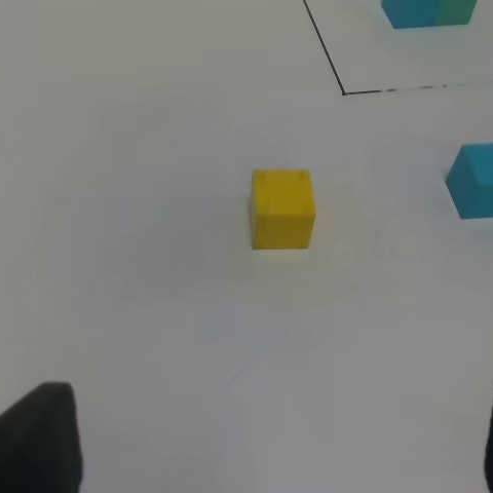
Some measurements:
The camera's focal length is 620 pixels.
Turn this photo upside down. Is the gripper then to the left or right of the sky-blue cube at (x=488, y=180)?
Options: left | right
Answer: right
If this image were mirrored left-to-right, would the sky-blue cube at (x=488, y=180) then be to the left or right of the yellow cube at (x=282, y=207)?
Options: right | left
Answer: left
